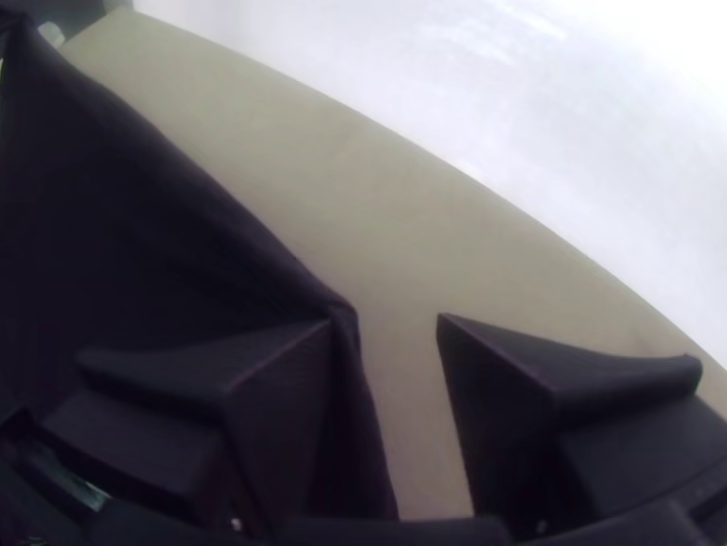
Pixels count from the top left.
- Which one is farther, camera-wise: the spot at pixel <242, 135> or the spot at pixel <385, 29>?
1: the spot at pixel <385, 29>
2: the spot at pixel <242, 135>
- 1
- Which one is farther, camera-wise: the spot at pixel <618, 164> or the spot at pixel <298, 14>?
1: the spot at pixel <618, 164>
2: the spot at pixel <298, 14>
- 2
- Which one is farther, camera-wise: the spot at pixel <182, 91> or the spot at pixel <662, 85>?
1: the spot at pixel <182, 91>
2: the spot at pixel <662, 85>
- 1
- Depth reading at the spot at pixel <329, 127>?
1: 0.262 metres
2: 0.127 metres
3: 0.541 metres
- 1
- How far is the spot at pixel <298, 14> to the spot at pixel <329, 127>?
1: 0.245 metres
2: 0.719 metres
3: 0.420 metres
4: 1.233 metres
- 1
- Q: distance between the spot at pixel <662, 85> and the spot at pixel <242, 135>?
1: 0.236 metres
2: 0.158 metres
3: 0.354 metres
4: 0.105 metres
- 3
